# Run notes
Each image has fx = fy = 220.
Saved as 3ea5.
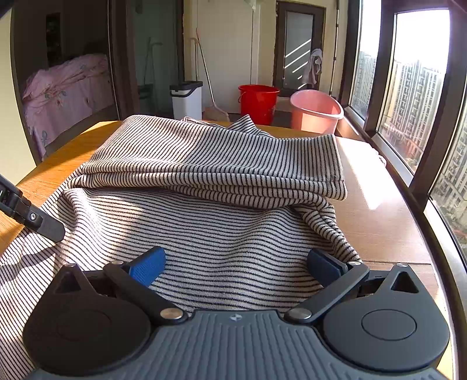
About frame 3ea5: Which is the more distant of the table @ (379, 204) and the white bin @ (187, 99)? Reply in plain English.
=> The white bin, I'd say.
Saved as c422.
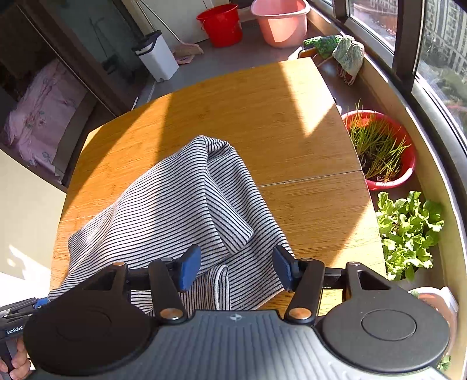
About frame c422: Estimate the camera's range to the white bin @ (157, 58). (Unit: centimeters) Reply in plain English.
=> Maybe 127.7 centimetres.
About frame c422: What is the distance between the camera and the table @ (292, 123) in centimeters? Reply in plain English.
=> Its depth is about 28.5 centimetres.
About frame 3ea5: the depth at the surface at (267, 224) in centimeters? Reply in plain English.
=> Approximately 16.4 centimetres.
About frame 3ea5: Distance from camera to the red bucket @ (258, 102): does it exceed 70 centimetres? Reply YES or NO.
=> YES
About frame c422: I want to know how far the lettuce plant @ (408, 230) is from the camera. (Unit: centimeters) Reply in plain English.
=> Approximately 50.0 centimetres.
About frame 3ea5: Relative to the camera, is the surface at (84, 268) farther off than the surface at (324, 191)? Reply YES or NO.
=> NO
